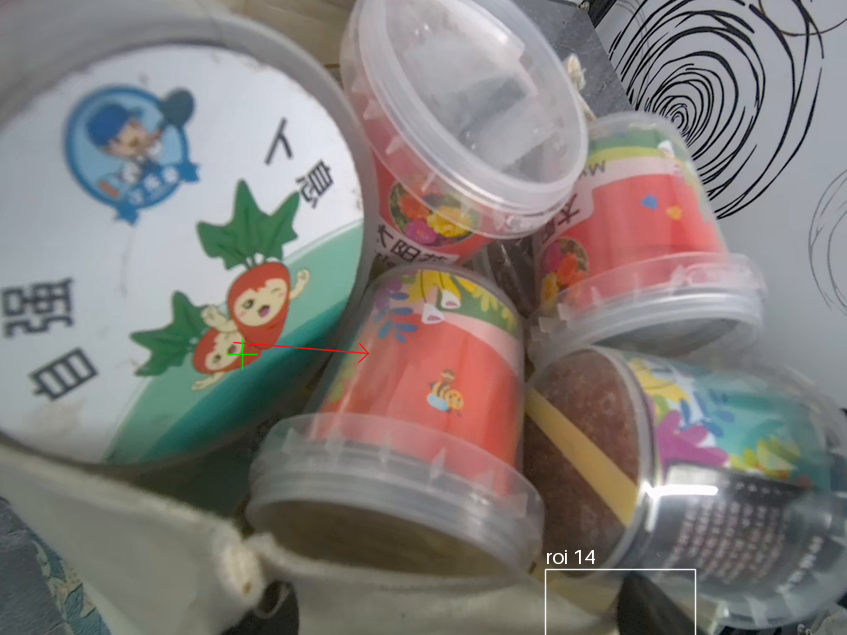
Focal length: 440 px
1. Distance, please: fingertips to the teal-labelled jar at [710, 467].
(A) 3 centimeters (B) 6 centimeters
(B)
